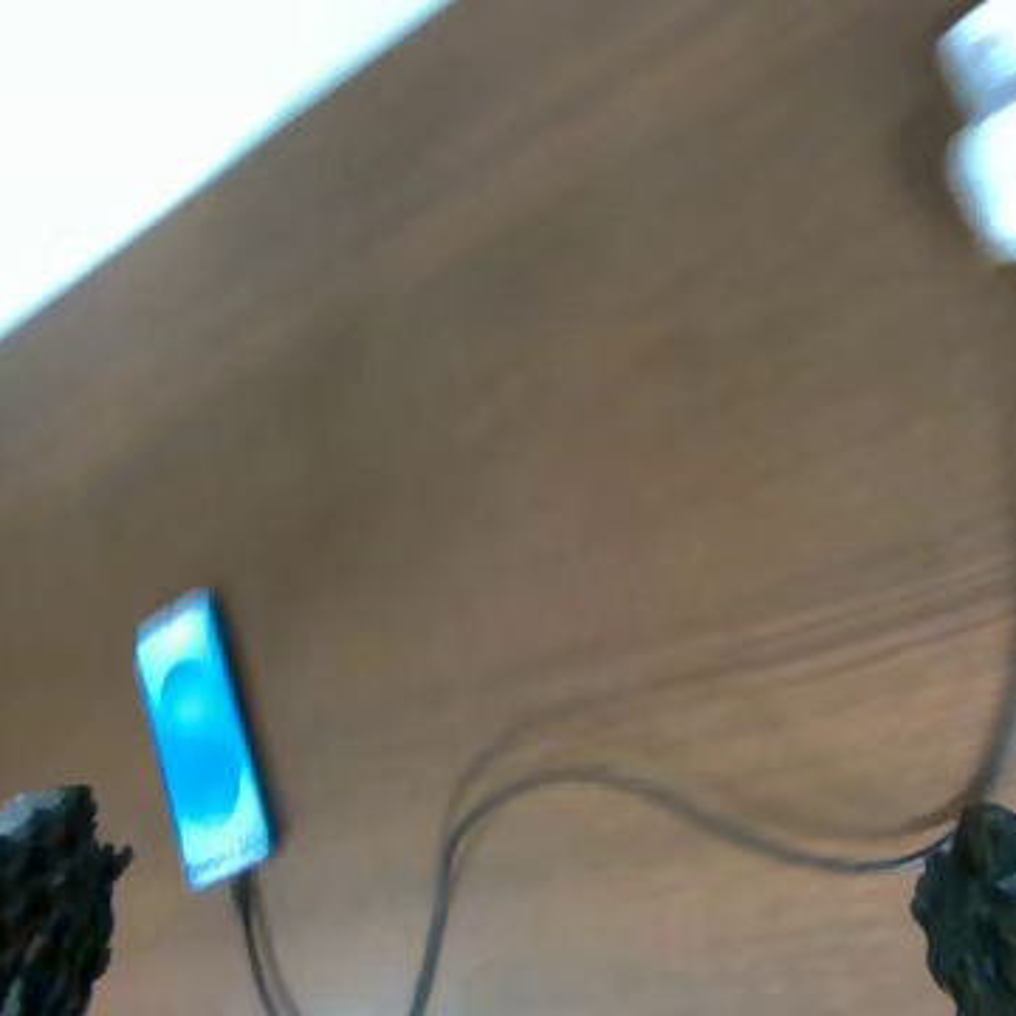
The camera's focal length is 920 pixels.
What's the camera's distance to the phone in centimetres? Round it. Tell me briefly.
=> Close to 52 centimeters.
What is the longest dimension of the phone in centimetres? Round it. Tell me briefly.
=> Estimated 16 centimeters.
